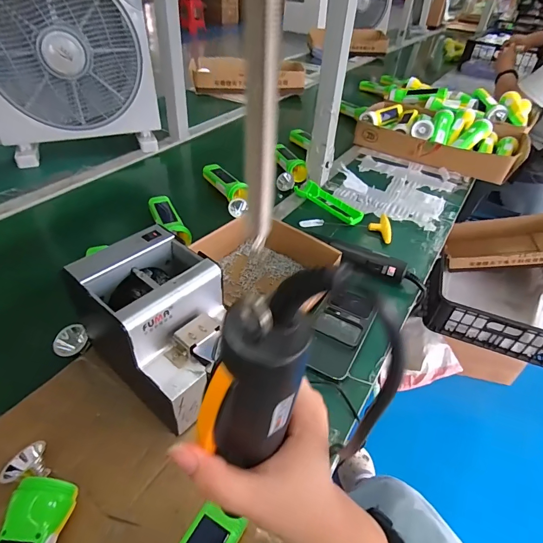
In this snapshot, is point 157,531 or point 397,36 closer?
point 157,531

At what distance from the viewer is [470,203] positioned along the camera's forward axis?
1.67m

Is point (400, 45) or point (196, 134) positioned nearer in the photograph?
point (196, 134)

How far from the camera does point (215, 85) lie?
1349 mm

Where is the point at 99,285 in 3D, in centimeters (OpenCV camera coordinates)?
(-18.7, 1.5, 39.9)

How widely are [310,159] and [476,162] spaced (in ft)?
1.40

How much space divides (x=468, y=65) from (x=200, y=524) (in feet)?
6.91

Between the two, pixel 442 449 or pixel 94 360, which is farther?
pixel 442 449

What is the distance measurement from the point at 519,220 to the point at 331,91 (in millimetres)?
1009

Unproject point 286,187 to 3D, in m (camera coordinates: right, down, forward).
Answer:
(0.034, -0.194, 0.847)

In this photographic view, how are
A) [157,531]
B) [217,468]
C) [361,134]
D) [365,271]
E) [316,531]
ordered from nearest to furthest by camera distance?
[217,468] → [316,531] → [157,531] → [365,271] → [361,134]

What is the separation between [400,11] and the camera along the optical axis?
2.09 meters

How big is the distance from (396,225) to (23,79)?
0.85 meters

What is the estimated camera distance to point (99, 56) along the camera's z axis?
84.1 cm

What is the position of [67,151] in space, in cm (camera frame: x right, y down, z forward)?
(-50.6, -29.6, 90.8)

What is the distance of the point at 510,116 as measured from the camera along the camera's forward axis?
3.288 ft

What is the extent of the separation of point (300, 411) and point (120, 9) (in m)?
0.95

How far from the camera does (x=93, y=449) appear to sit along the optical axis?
39.7 centimetres

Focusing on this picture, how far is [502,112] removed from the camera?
3.325 ft

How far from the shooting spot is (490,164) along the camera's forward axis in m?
0.90

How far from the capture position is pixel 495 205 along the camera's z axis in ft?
7.40

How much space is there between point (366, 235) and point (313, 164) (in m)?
0.22

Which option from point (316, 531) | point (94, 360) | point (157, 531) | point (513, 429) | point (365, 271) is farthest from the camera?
point (513, 429)
